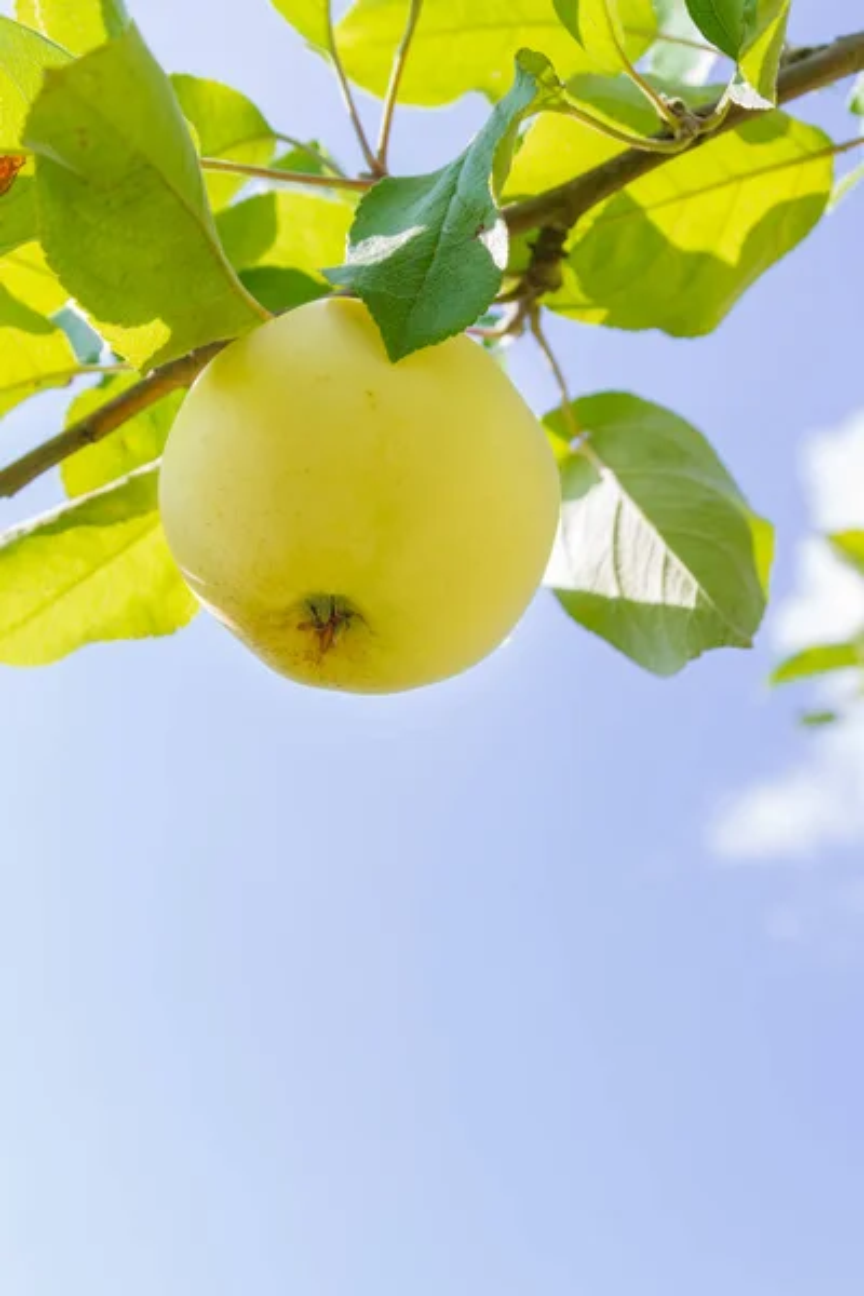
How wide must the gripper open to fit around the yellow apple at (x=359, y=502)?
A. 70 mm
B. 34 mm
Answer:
A.
